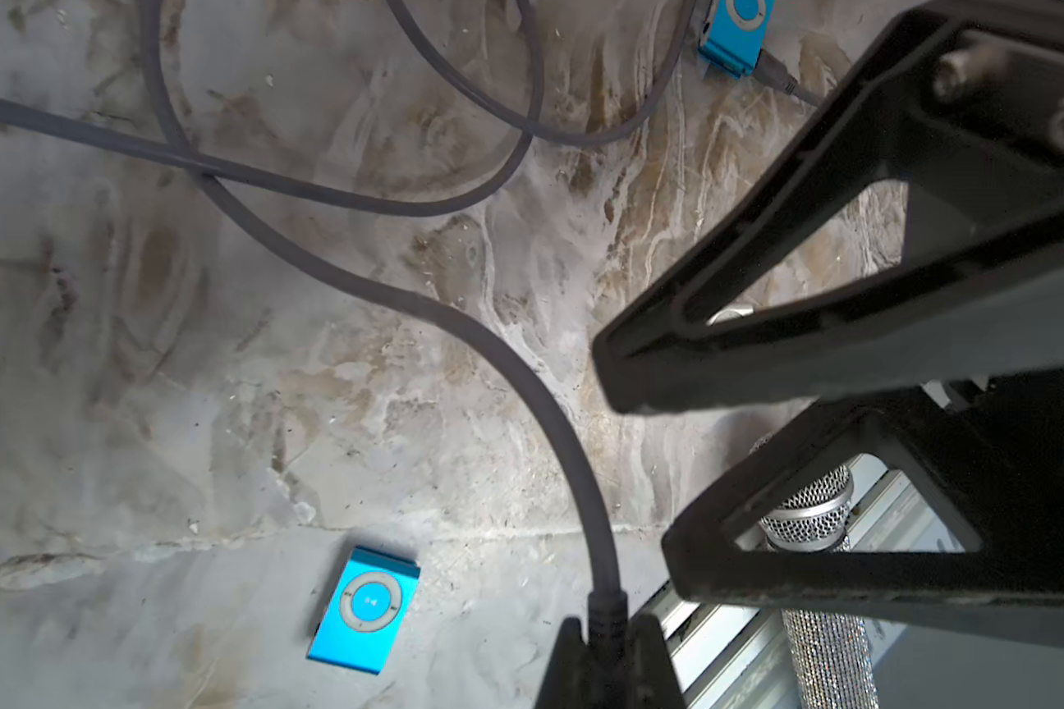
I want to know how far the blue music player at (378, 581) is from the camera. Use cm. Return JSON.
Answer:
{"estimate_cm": 21.4}
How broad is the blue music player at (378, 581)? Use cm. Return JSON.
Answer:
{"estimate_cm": 2.7}
